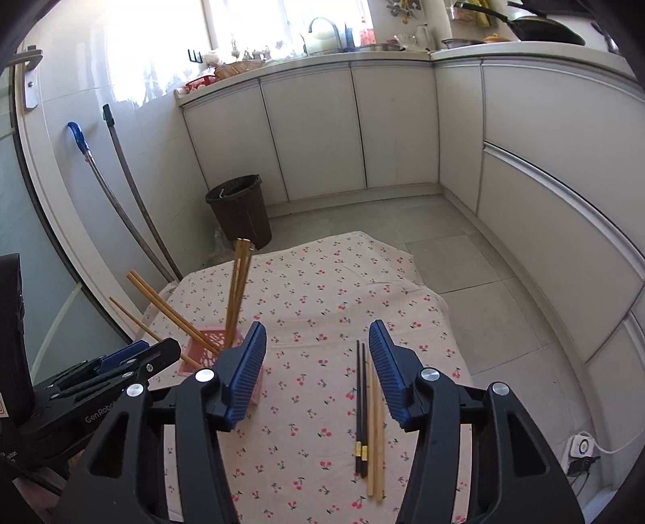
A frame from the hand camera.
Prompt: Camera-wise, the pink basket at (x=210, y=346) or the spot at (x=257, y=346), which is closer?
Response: the spot at (x=257, y=346)

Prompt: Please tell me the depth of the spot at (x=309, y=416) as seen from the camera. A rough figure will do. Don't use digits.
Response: twenty-nine centimetres

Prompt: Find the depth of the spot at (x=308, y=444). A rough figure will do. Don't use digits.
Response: twenty-five centimetres

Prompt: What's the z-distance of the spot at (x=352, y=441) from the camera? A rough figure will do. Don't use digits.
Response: twenty-five centimetres

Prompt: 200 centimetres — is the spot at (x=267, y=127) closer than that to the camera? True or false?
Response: true

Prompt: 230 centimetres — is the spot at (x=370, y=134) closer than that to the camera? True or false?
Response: true

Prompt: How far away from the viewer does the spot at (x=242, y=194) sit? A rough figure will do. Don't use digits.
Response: ninety-three centimetres

